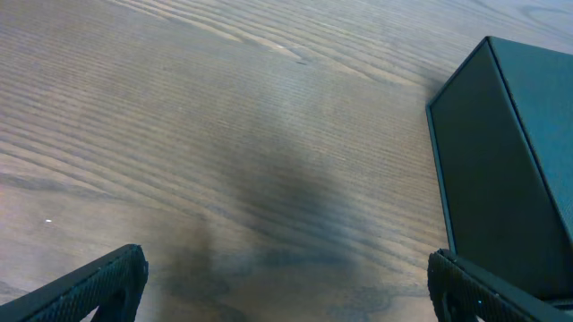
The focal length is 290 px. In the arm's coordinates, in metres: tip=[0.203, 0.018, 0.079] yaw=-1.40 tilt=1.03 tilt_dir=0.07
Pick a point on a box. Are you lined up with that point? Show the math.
Box: pixel (500, 108)
Going straight down, the gripper lands at: (261, 299)
Error right in the image ≈ 0.141 m
Error up in the image ≈ 0.108 m
Image right, in the arm's axes = (cos(yaw), sin(yaw)) = (cos(-1.40), sin(-1.40)) = (0.170, -0.985)
Image up, in the arm's axes = (-sin(yaw), cos(yaw)) = (0.985, 0.170)
Move = error right * image right + error up * image up = 0.141 * (0.170, -0.985) + 0.108 * (0.985, 0.170) = (0.130, -0.121) m
New position = tip + move = (0.203, 0.018) + (0.130, -0.121) = (0.333, -0.103) m
Distance to move = sqrt(0.130^2 + (-0.121)^2) = 0.178 m
Lined up (within 0.02 m)? 0.178 >= 0.02, so no
